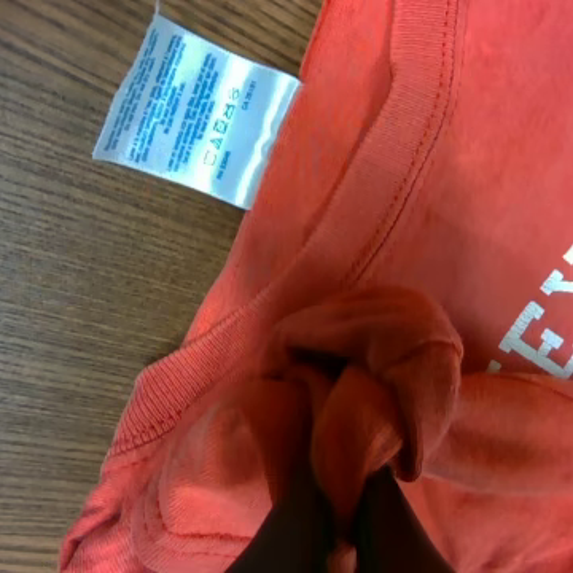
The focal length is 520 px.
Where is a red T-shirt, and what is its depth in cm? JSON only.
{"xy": [567, 164], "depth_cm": 16.7}
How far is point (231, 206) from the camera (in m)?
0.134
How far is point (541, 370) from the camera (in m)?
0.193
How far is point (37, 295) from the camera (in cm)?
12.4
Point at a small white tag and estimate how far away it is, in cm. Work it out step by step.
Pixel: (199, 104)
Edges: (121, 84), (272, 144)
Size in the image = √((272 − 121)² + (144 − 84)²) = 162 px
Real size ≈ 3.7 cm
Distance = focal length × real size / size in the image = 520 × 3.7 / 162 = 11.9 cm
